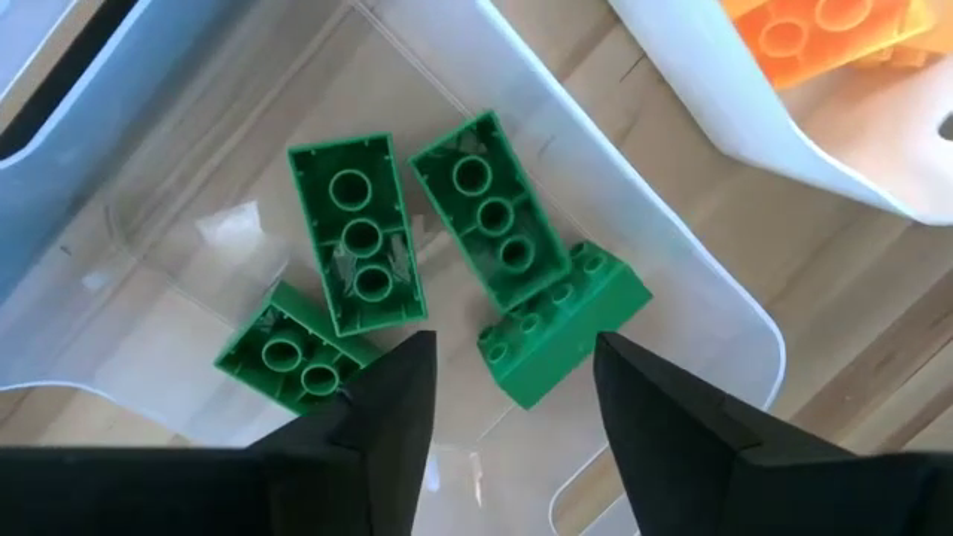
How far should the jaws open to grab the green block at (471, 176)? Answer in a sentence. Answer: I'd put it at 0.030 m.
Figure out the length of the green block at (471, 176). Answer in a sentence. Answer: I'd say 0.060 m.
